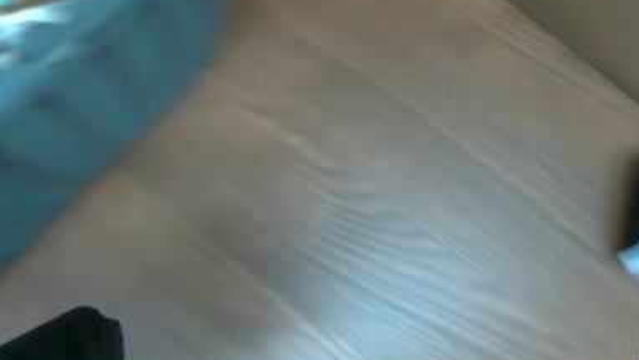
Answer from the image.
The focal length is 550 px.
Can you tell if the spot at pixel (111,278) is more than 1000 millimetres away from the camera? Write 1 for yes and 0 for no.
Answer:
0
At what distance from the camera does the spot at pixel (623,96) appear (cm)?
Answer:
Around 54.7 centimetres
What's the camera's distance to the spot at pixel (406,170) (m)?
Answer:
Around 0.510 metres
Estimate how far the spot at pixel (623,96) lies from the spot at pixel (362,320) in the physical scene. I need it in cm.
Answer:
Around 36.0 centimetres
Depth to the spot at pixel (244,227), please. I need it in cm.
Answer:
Around 48.7 centimetres
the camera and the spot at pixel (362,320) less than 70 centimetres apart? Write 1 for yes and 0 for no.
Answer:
1
